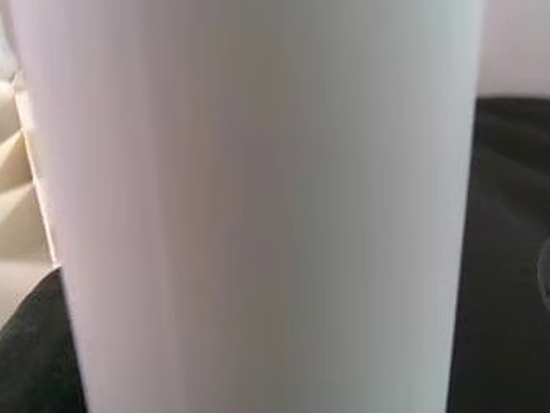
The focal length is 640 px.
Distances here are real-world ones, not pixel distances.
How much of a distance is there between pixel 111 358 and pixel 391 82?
35 millimetres

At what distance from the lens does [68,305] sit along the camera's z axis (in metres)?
0.07

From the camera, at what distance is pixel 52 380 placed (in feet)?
0.21

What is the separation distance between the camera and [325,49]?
0.05 metres

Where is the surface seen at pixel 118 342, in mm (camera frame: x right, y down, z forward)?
(-14, 12, 58)

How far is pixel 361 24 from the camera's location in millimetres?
47

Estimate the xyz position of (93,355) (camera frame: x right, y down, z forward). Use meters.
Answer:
(-0.017, 0.014, 0.062)

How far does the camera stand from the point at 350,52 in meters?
0.05

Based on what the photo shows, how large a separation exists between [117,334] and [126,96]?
0.02 metres

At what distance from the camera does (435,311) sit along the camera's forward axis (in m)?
0.06

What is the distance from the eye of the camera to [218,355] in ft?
0.18

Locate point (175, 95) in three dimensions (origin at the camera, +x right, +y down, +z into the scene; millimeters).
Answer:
(-7, -8, 49)

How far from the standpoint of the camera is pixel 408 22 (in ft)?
0.16

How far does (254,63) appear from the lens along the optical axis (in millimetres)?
47
